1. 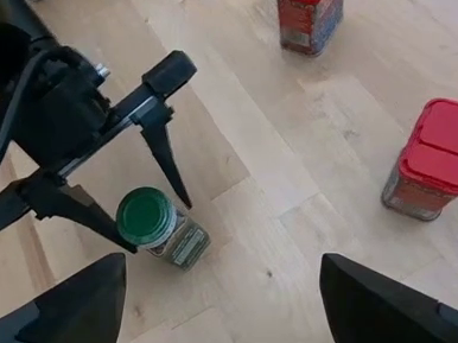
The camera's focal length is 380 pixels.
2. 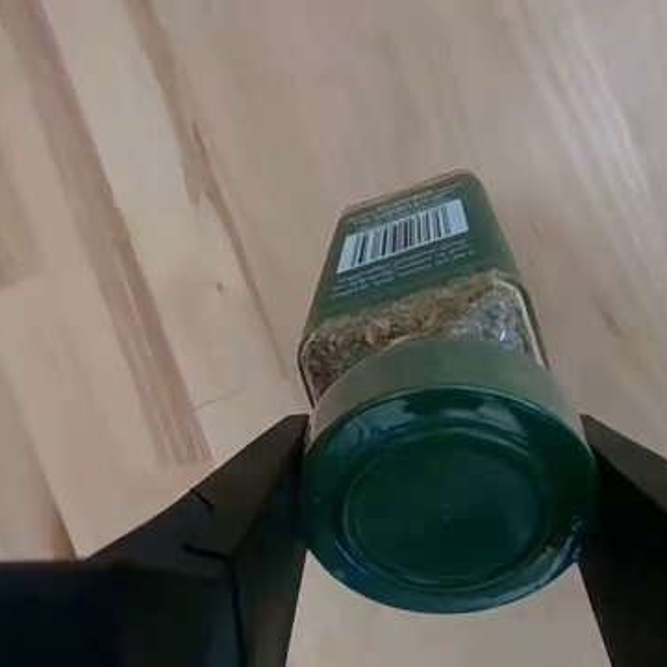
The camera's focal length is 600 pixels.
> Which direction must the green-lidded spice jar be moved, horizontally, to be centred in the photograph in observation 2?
Left.
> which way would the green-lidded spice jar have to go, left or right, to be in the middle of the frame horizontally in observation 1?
Right.
